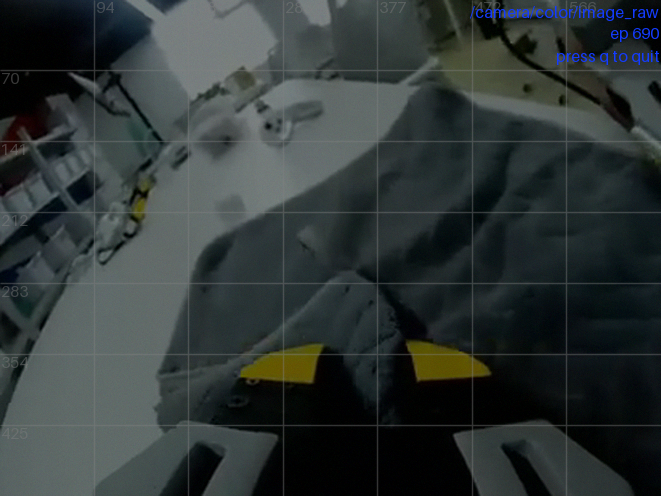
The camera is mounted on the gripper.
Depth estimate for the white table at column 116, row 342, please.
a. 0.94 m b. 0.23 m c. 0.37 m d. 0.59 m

c. 0.37 m

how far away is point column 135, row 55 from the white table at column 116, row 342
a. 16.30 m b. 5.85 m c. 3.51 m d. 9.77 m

b. 5.85 m

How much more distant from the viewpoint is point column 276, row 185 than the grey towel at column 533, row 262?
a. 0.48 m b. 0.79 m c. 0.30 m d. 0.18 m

c. 0.30 m

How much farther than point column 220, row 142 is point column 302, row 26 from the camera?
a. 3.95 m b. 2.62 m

a. 3.95 m

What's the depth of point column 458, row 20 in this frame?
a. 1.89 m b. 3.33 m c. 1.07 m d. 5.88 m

b. 3.33 m

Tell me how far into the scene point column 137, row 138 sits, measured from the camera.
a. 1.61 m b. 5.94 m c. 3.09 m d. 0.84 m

a. 1.61 m

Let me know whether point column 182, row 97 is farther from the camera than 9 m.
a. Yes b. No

b. No

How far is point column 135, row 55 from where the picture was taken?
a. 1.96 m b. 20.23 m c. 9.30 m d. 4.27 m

d. 4.27 m

